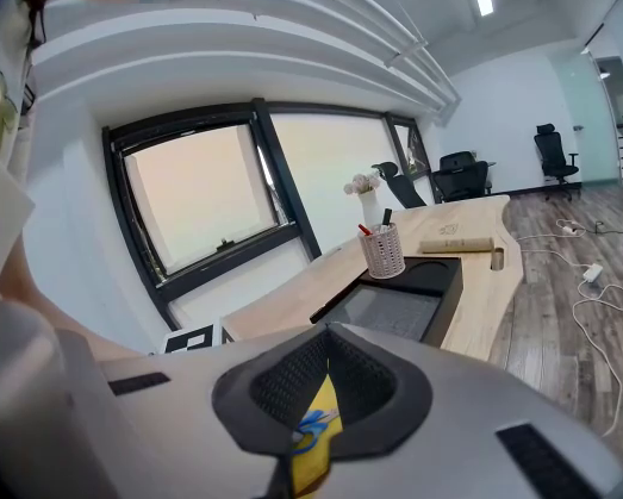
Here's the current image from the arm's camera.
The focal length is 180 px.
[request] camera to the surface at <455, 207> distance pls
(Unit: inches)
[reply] 30.5 in
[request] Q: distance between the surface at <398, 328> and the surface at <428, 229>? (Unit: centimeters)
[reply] 60.4 cm
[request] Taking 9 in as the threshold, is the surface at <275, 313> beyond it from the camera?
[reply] yes
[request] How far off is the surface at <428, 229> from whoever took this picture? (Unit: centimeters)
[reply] 67.7 cm
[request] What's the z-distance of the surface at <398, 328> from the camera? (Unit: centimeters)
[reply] 24.6 cm
